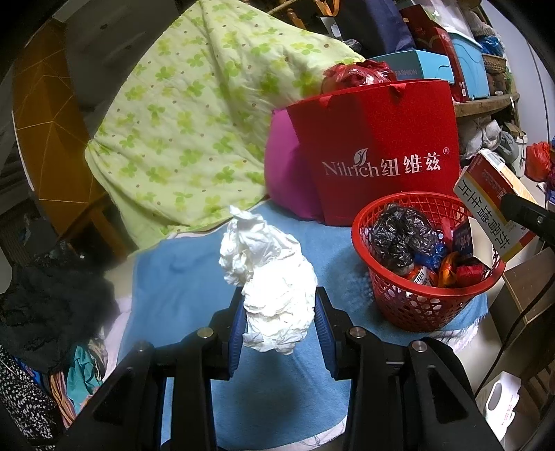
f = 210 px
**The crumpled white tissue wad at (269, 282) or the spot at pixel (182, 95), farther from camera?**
The spot at pixel (182, 95) is further.

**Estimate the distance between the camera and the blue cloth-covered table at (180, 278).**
The blue cloth-covered table at (180, 278) sits about 68.0 centimeters away.

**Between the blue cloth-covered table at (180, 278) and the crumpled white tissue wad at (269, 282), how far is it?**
Best guess: 67.6 centimeters.

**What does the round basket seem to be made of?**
The round basket seems to be made of plastic.

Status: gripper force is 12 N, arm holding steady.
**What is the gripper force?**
The gripper force is 12 N.

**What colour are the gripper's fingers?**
The gripper's fingers are black.

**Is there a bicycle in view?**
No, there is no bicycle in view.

